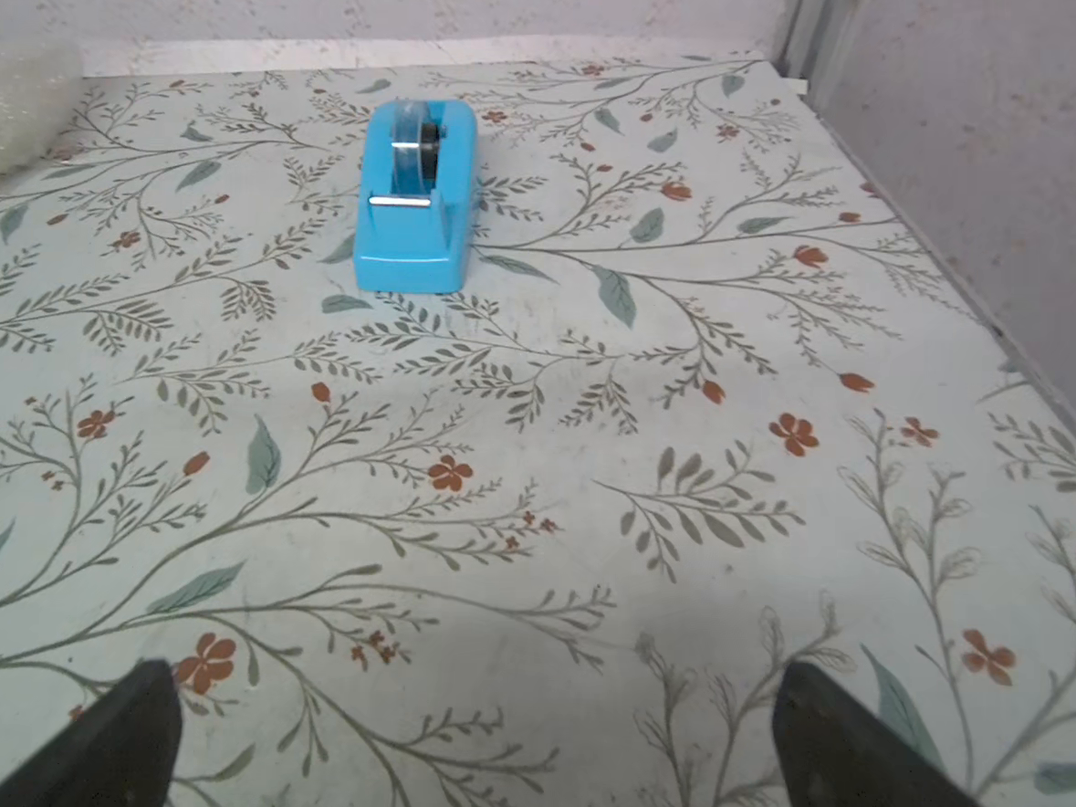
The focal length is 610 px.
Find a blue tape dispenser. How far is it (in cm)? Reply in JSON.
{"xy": [415, 201], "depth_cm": 25.9}
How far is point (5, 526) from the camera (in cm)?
20.8
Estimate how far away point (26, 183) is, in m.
0.348
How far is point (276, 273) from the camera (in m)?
0.293
